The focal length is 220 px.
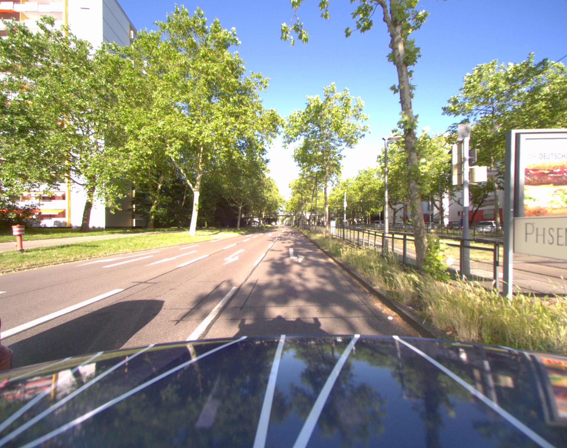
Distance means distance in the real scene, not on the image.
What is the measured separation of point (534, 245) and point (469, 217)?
2.53 metres

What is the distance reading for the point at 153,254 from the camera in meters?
12.9

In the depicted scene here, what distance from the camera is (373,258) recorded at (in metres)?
7.32

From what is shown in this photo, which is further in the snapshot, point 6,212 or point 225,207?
point 225,207

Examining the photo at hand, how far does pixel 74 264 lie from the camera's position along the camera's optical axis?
9868mm

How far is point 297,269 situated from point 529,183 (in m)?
5.98

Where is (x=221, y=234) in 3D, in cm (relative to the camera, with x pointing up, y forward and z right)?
(-145, 2897, -839)

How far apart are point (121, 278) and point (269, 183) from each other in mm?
36930

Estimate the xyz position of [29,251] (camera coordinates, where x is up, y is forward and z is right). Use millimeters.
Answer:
(-1346, 10683, -12488)

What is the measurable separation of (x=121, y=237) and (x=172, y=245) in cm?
544

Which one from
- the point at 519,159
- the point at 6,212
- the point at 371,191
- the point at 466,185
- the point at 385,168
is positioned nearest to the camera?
the point at 519,159

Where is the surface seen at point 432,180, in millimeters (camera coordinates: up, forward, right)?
(845, 4224, 2849)

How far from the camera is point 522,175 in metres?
3.15

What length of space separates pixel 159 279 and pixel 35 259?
7.10 meters

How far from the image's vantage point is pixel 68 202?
34.0m

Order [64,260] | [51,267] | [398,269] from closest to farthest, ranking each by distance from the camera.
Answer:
[398,269] < [51,267] < [64,260]

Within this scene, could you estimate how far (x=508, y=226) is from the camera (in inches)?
129

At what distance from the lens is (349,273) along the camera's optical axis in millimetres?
6407

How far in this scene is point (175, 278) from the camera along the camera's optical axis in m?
7.25

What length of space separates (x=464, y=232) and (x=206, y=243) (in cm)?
1810

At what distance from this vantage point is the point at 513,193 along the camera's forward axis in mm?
3229

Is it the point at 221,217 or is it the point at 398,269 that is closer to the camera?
the point at 398,269

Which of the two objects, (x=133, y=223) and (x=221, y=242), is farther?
(x=133, y=223)
